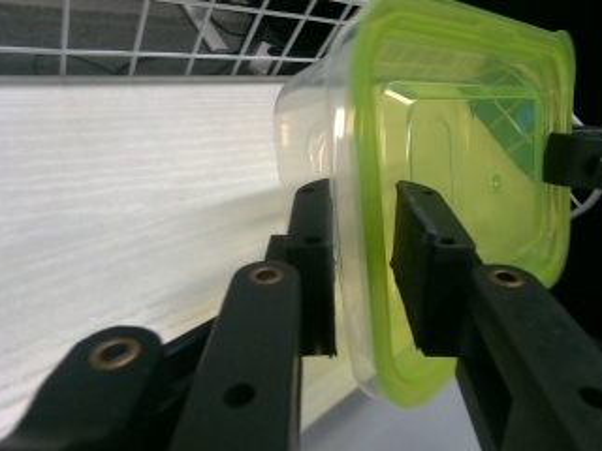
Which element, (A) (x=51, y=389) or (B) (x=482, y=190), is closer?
(A) (x=51, y=389)

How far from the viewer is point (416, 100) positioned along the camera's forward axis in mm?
176

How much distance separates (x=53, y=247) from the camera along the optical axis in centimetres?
31.8

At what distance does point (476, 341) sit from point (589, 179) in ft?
0.542

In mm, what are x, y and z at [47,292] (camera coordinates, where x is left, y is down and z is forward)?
(175, 46, 298)

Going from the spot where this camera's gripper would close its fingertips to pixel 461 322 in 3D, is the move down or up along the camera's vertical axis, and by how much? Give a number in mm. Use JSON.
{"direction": "down", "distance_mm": 24}

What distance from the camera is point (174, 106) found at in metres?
0.446

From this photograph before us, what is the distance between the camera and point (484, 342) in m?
0.071

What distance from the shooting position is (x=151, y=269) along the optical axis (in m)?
0.339

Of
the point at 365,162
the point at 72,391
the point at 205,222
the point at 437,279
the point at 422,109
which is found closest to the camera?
the point at 72,391

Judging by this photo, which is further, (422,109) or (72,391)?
(422,109)

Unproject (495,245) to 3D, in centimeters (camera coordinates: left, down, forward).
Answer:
(-10.5, 1.1, 21.2)

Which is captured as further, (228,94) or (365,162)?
(228,94)

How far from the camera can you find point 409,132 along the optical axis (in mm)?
178

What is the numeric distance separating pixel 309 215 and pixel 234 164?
35.8 centimetres

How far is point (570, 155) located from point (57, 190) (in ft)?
1.182

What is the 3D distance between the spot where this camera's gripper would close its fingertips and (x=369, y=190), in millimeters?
6

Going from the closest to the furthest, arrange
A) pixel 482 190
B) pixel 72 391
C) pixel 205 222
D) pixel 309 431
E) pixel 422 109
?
pixel 72 391, pixel 422 109, pixel 482 190, pixel 309 431, pixel 205 222

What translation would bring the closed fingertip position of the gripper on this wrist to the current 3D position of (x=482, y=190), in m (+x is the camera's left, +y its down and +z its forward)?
(-0.080, -0.013, 0.097)

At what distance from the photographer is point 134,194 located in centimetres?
37.0

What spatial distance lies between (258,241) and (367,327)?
292mm

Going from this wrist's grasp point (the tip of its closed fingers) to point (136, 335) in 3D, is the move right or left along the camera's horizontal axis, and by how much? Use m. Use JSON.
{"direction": "left", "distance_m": 0.039}

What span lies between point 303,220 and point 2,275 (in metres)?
0.285

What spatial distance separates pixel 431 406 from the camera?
39.4cm

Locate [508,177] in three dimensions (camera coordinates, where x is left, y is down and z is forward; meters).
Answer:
(-0.111, -0.026, 0.208)

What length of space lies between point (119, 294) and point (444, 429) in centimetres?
32.1

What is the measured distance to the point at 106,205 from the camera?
0.353 m
